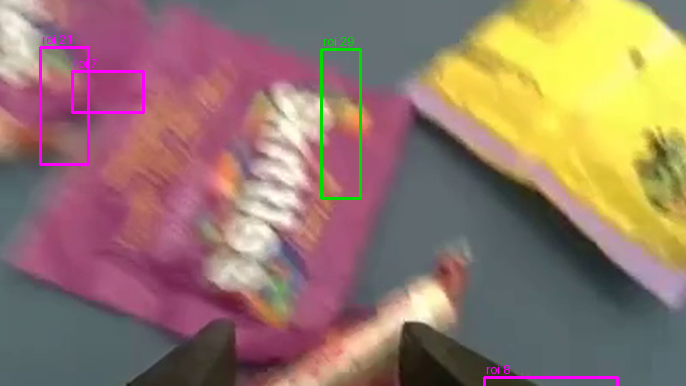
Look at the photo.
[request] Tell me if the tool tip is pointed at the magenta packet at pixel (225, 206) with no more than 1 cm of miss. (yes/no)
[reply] no
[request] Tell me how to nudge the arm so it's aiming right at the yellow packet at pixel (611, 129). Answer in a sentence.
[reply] I'd say 7.5 cm right and 3.4 cm up.
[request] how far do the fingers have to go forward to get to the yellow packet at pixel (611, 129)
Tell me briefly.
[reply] About 4.5 cm.
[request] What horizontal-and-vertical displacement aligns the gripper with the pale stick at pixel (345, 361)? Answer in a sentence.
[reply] 0.5 cm right and 0.8 cm down should do it.
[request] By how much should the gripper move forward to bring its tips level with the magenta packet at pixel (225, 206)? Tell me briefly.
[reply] Approximately 3.4 cm.
